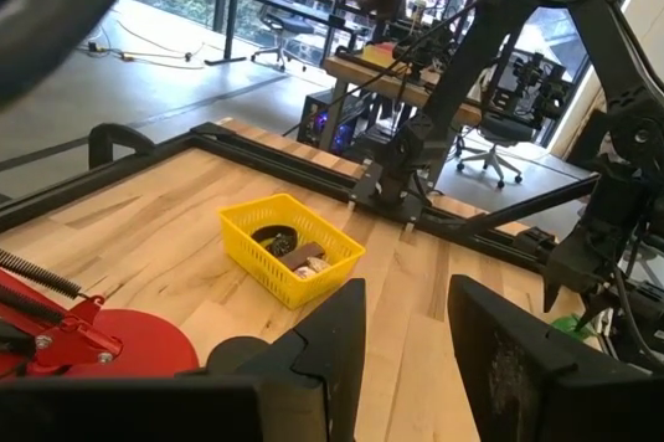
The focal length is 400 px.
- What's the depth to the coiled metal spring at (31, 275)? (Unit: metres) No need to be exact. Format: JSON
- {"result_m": 0.25}
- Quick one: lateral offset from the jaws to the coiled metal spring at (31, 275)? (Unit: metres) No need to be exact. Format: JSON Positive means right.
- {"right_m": -0.23}
